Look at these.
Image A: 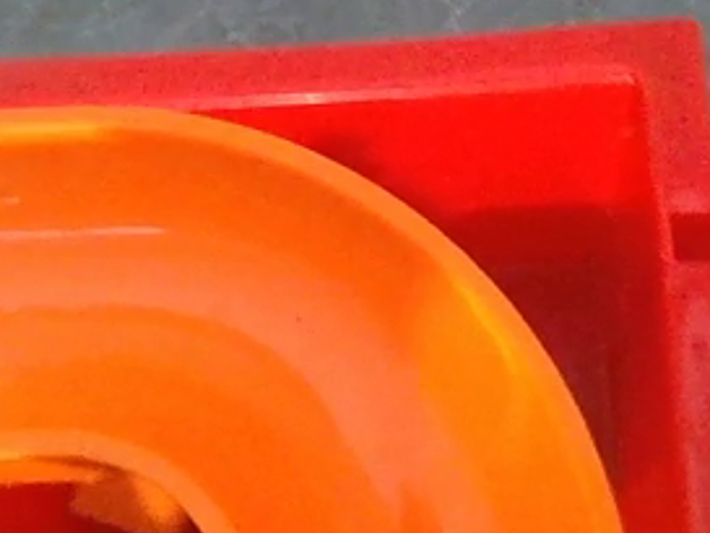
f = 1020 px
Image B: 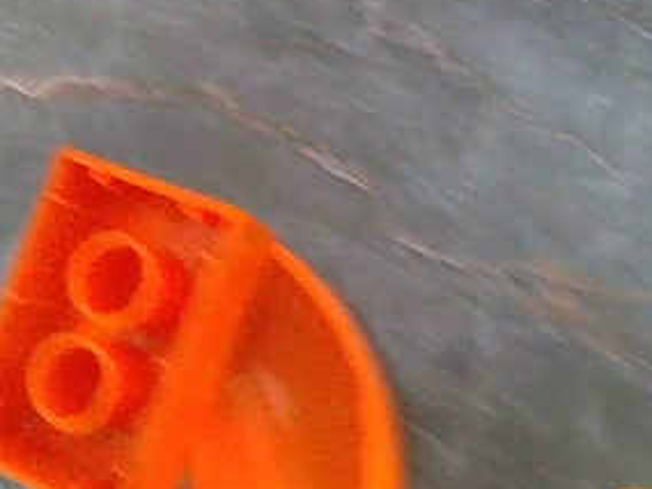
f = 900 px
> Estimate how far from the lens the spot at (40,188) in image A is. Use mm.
About 101 millimeters.
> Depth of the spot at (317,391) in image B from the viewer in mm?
Around 146 millimeters.
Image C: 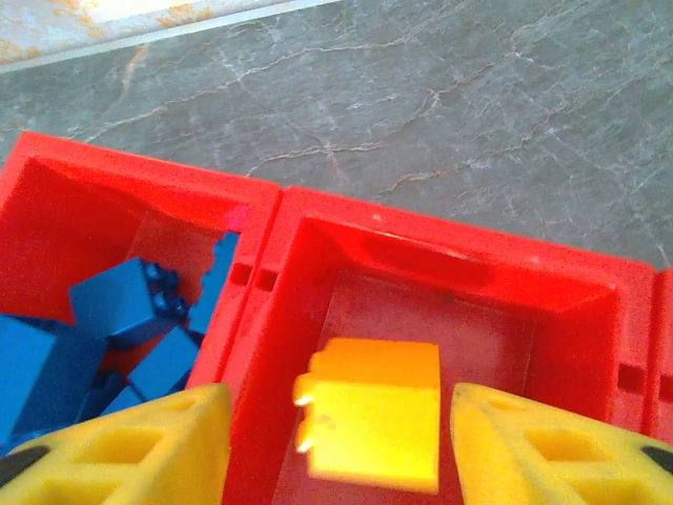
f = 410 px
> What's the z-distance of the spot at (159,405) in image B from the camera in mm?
126 millimeters.
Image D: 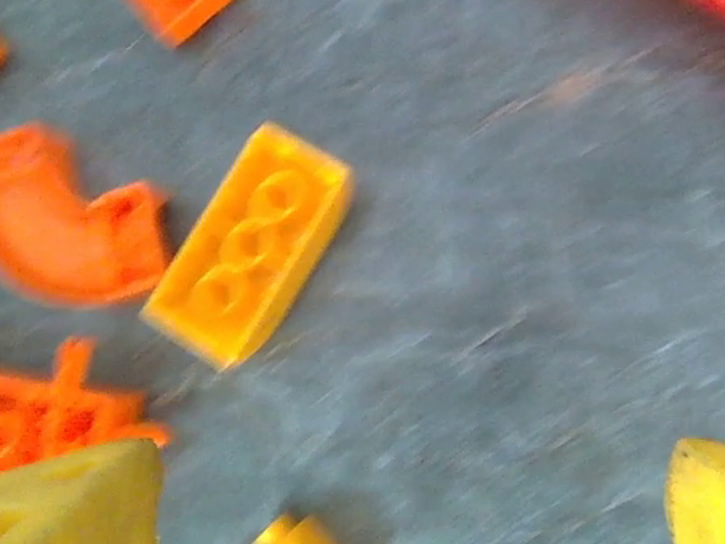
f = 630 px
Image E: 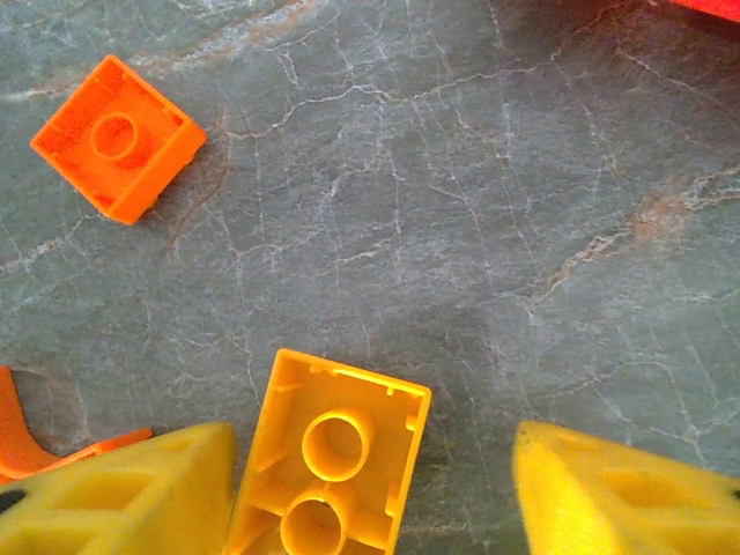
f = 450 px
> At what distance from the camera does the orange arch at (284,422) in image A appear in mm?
Looks like 91 millimeters.
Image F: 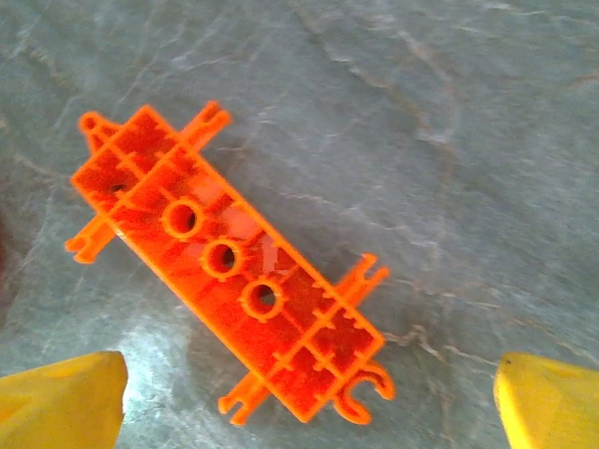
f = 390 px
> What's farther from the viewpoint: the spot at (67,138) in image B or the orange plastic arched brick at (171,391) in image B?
The spot at (67,138) in image B is further away.
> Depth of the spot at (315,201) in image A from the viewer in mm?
Close to 94 millimeters.
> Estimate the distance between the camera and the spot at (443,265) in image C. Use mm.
Estimated at 148 millimeters.
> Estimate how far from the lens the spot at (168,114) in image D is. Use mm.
Maybe 220 millimeters.
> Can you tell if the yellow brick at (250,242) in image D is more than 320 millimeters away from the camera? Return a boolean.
false
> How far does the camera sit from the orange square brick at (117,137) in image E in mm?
Around 119 millimeters.
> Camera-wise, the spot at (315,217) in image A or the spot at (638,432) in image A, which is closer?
I'd say the spot at (315,217) in image A.
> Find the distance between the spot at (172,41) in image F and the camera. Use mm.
140 millimeters from the camera.
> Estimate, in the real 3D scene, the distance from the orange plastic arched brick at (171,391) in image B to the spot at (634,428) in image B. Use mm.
Estimated: 73 millimeters.
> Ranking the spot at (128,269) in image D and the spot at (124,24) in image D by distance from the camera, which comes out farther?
The farther one is the spot at (124,24) in image D.
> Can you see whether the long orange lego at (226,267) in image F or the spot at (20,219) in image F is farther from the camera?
The spot at (20,219) in image F is further.
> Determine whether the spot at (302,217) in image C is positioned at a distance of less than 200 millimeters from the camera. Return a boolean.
true
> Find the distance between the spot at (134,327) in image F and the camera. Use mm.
133 millimeters.
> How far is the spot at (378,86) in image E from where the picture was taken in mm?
It's about 122 millimeters away.
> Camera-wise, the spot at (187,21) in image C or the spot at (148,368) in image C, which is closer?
The spot at (148,368) in image C is the nearer one.
